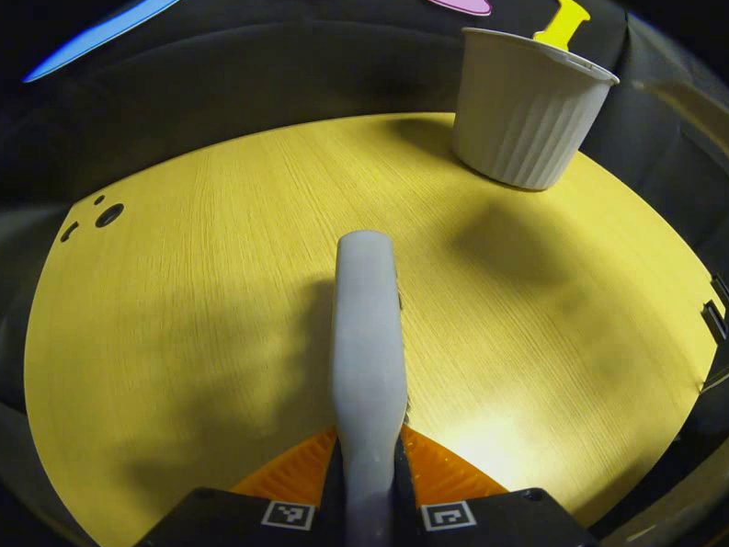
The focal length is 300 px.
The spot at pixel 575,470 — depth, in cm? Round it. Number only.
14
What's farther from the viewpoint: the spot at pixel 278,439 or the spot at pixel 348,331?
spot at pixel 278,439
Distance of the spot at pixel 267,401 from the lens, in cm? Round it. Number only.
17
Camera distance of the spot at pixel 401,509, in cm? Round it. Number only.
7
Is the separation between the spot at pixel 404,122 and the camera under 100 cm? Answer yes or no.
yes
